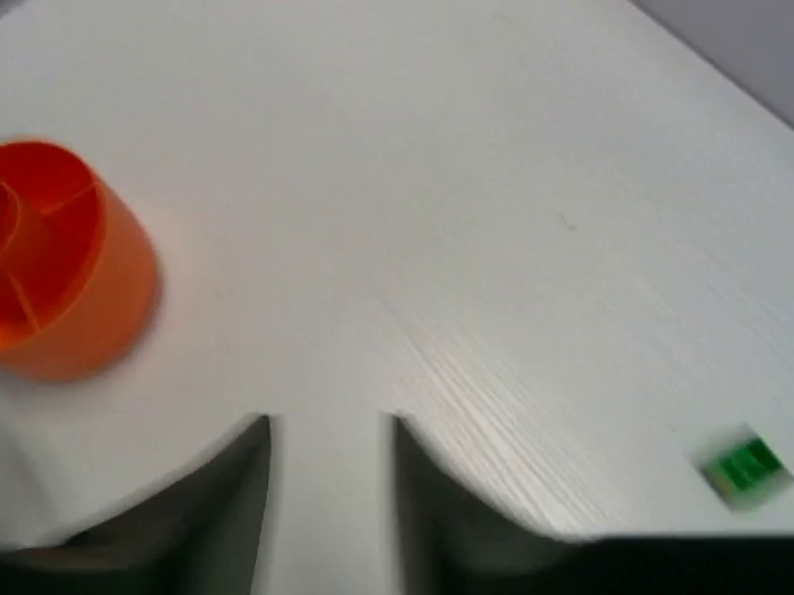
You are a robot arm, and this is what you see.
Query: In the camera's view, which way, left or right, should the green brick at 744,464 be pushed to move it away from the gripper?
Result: right
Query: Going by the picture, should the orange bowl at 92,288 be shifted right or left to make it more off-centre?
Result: left
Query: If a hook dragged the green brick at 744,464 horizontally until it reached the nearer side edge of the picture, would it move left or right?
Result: right
